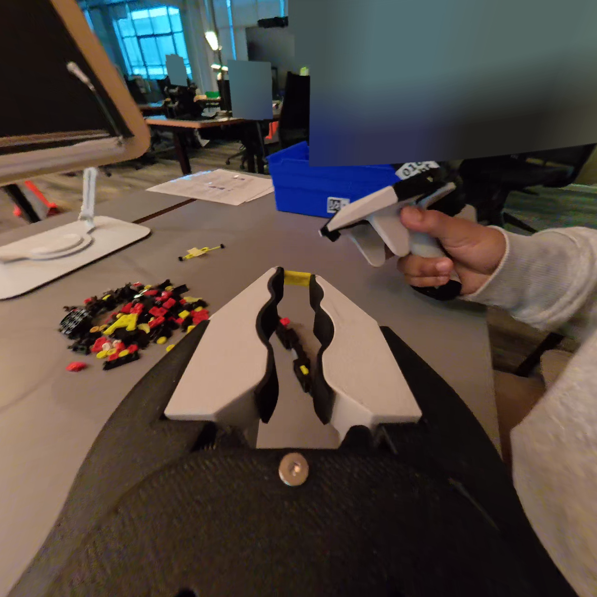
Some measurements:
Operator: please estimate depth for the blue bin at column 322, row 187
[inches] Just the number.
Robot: 18.2
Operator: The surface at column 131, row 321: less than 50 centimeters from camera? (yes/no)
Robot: yes
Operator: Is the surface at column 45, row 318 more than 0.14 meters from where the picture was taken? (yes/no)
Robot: yes
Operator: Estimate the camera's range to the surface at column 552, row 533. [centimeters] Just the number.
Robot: 13.6
